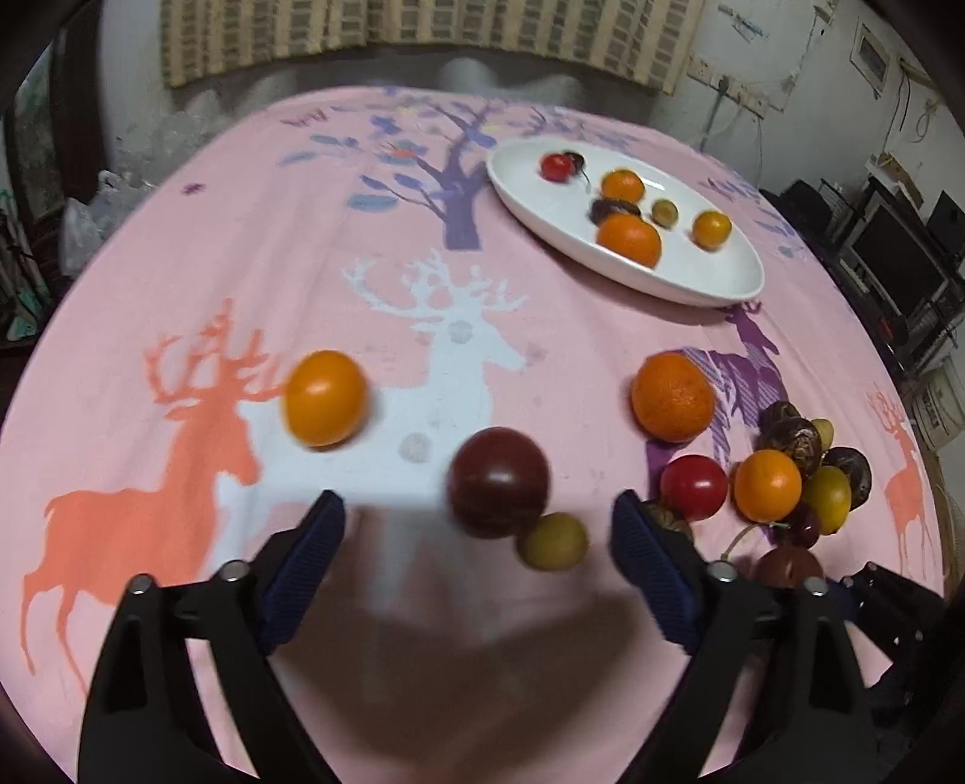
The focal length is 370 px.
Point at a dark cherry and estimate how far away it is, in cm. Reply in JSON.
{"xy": [497, 485], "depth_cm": 11.5}
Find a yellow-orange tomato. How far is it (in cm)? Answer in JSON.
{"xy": [326, 393], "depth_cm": 13.0}
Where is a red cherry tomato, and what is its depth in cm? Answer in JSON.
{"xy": [692, 480], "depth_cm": 13.4}
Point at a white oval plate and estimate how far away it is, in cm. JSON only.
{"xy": [554, 210], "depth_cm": 26.9}
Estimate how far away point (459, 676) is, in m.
0.10
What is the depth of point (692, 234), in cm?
29.5
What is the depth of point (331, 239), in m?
0.22
